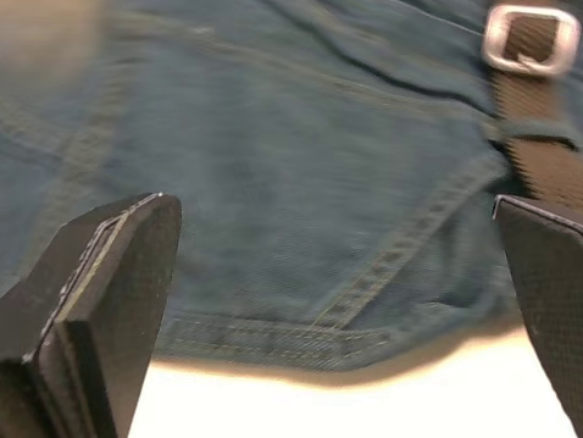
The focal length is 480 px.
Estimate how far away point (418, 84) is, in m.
0.267
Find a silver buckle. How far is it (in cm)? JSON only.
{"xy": [503, 15], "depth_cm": 29.1}
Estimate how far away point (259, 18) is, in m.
0.267
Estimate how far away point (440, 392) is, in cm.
18.0
